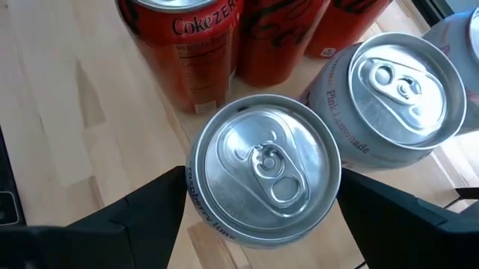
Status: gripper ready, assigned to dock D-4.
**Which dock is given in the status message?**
Dock D-4

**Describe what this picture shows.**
A dark gripper is around a silver-topped drink can on a light wooden surface, with red cola cans and other pale cans close by.

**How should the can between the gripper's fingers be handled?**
Grip it gently around its sides and keep it upright so the thin metal doesn't dent.

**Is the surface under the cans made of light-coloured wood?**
Yes, it looks like light wood.

**How far are the fingers' ends from the silver can seen at (263, 169)? (in centimetres) Leave out the unit.**
2

